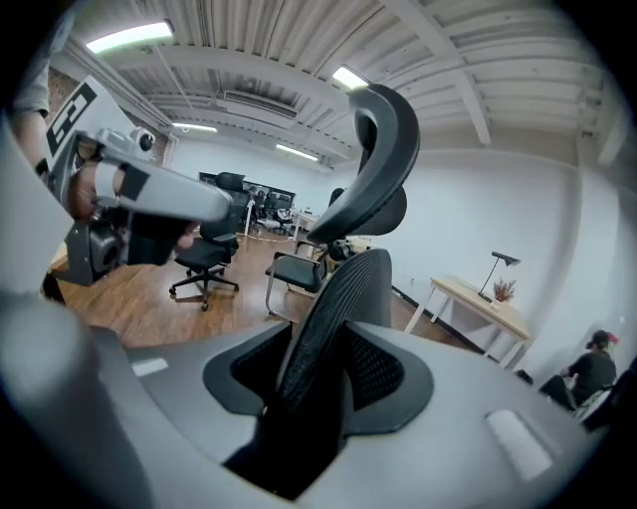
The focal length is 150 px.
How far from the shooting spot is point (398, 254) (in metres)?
2.48

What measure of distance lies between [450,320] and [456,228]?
1294 millimetres

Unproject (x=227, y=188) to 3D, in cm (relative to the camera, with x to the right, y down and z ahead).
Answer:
(-85.5, -57.8, 121.9)

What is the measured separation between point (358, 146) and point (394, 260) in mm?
3073

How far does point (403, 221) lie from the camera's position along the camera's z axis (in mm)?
2431

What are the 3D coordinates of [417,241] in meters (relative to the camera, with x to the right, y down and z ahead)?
(1.598, -0.149, 2.182)

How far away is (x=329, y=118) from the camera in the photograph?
2.49 m

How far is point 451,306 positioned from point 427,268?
65.7 cm

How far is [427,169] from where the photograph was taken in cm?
201.1

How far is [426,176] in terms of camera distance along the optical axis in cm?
204.0

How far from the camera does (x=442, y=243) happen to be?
1.83m

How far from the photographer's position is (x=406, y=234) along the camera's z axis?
93.27 inches

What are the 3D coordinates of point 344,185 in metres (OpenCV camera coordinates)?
(0.727, -1.827, 3.997)

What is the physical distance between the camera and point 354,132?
2813 mm

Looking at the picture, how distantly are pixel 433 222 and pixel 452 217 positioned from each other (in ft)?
0.98

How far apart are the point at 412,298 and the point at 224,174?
3.00 m

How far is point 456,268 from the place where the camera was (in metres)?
1.63
